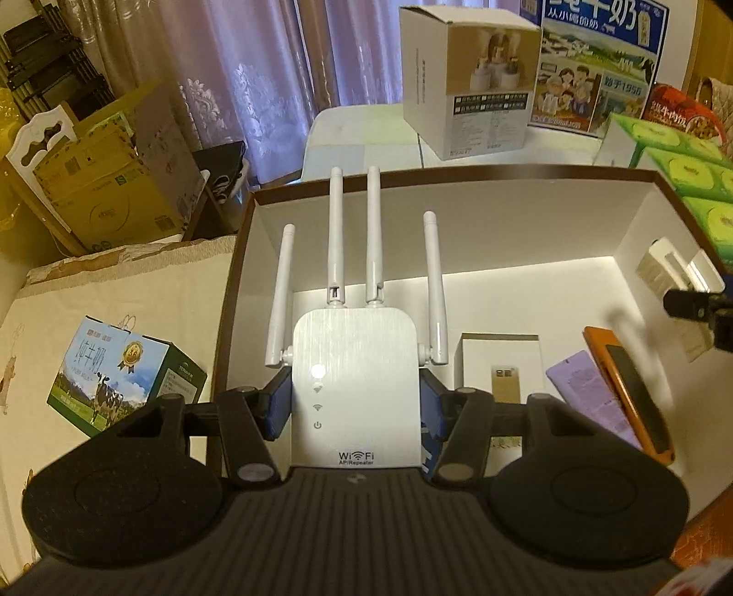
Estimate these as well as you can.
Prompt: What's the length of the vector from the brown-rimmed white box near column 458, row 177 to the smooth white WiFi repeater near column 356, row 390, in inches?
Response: Around 6.1 inches.

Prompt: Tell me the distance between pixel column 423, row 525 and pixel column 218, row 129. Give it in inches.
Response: Around 65.0 inches.

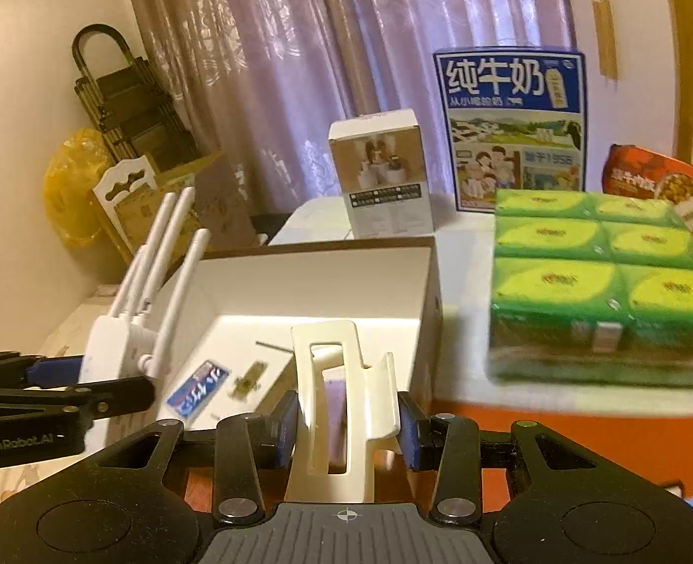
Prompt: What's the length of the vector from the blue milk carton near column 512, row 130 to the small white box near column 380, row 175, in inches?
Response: Around 8.6 inches.

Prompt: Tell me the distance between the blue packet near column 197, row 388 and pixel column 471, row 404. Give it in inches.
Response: Around 11.8 inches.

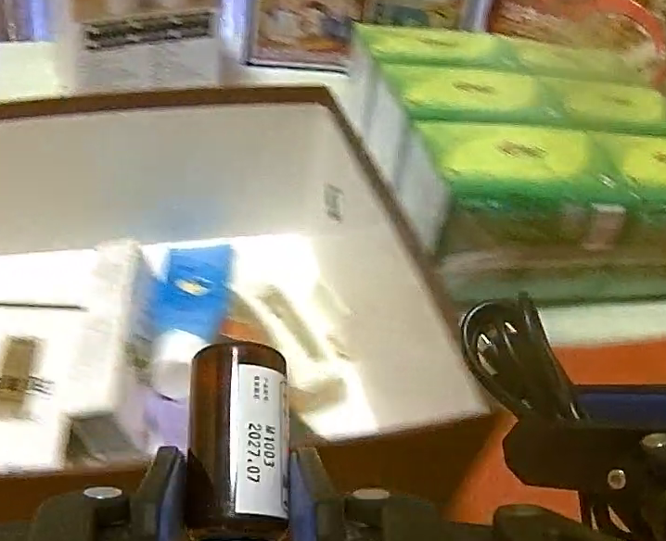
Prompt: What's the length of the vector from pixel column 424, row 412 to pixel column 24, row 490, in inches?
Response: Around 7.0 inches.

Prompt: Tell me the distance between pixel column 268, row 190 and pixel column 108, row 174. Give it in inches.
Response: Around 4.1 inches.

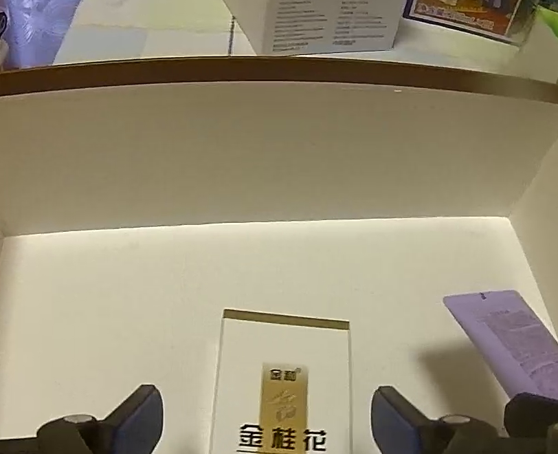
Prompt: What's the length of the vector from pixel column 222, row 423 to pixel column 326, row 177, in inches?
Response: Around 5.7 inches.

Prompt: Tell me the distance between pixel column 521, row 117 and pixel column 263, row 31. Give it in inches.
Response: Around 8.9 inches.

